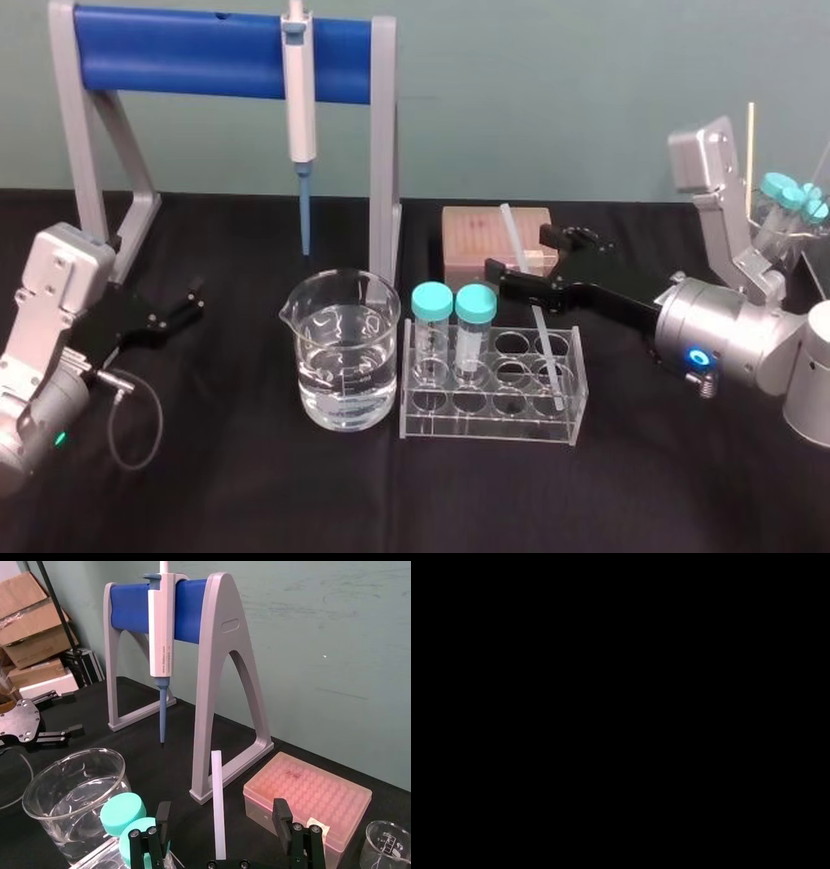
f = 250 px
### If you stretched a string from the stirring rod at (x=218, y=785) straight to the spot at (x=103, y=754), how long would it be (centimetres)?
16.7cm.

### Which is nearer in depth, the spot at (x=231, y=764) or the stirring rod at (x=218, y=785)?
The stirring rod at (x=218, y=785).

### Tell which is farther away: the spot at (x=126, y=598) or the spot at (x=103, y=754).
The spot at (x=126, y=598).

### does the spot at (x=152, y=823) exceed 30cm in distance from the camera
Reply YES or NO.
NO.

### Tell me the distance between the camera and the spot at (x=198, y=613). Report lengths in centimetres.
28.7cm.

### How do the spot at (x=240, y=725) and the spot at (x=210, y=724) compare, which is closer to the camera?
The spot at (x=210, y=724).

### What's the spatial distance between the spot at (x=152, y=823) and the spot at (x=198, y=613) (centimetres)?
22.4cm.

